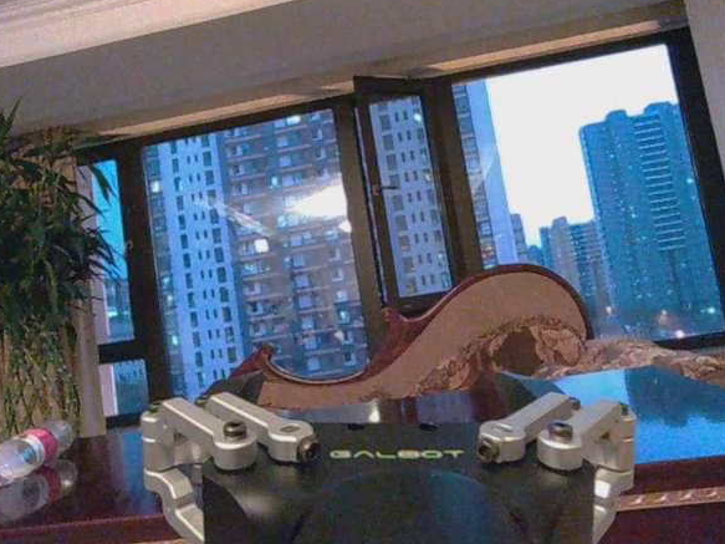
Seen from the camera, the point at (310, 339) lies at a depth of 286.0 cm.
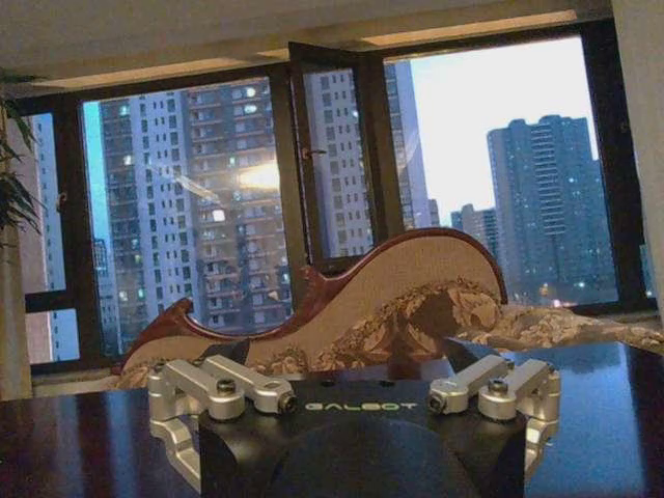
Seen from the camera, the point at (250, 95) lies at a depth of 253.1 cm.
